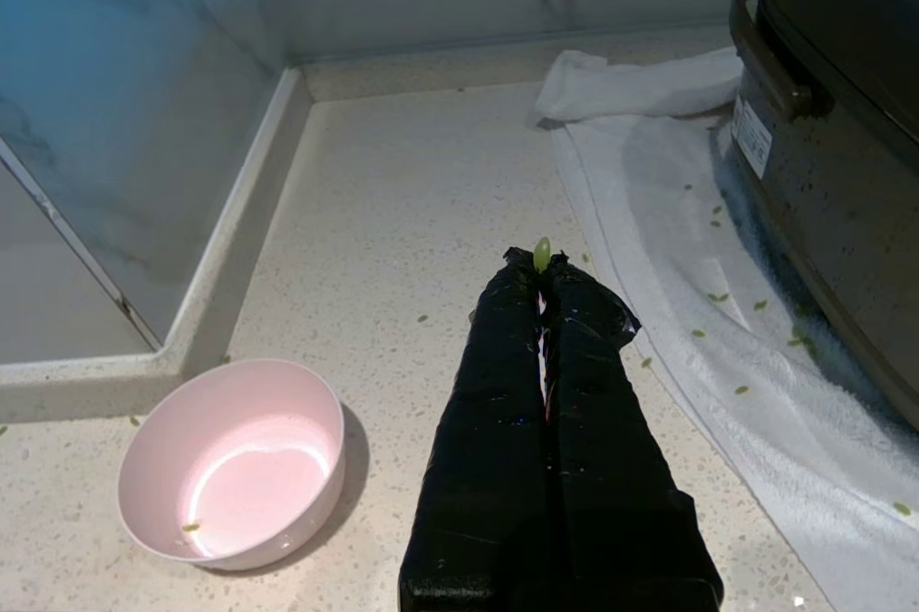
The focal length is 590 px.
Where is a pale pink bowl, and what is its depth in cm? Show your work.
Location: (233, 464)
Edge pixels: (230, 364), (230, 569)
Size in the image = 569 − 364 = 205 px
True size ≈ 11.7 cm
Distance from the camera = focal length × true size / size in the image = 590 × 11.7 / 205 = 33.7 cm
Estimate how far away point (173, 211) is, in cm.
38.3
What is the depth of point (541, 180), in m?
0.503
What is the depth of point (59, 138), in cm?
28.9
